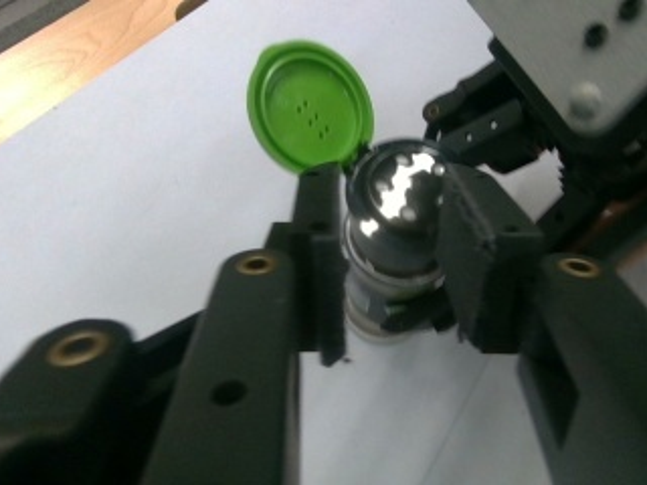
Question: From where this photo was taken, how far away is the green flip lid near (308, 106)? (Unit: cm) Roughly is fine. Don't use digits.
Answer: Thirteen centimetres

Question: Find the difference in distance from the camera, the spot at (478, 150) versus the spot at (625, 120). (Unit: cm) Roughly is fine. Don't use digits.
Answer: Seven centimetres

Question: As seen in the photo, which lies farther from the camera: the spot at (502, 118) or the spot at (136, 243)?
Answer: The spot at (136, 243)

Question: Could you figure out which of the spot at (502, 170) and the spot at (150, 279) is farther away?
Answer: The spot at (150, 279)

